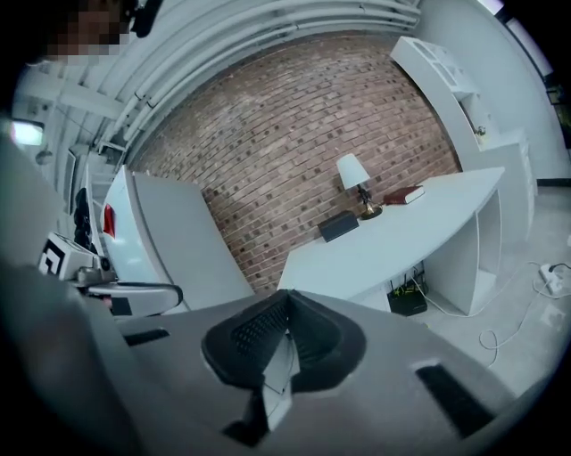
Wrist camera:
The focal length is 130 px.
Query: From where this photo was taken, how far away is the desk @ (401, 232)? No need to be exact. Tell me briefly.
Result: That's 0.40m.
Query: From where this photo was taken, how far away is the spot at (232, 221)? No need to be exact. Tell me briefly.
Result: That's 0.96m.
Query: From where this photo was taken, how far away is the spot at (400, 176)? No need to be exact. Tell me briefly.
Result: That's 0.77m.
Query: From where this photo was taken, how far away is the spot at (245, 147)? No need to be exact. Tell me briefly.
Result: That's 0.88m.
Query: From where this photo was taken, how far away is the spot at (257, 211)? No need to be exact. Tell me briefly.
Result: That's 0.93m.
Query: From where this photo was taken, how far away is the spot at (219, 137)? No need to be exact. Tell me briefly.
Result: That's 0.89m.
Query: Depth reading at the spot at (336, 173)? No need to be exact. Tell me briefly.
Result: About 0.83m from the camera.
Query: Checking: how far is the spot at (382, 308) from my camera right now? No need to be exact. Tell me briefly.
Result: I'd say 0.36m.
